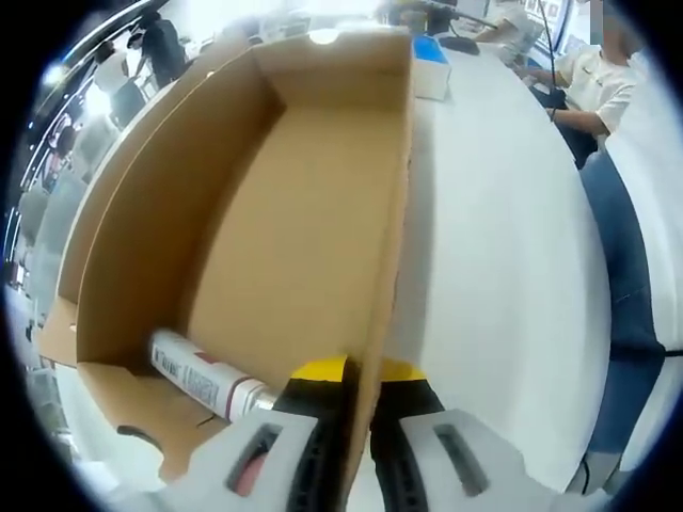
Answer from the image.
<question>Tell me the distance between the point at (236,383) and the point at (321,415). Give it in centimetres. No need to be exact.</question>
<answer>7</answer>
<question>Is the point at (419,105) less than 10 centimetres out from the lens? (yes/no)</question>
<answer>No.</answer>
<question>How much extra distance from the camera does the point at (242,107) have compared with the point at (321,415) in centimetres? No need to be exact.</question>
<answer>10</answer>
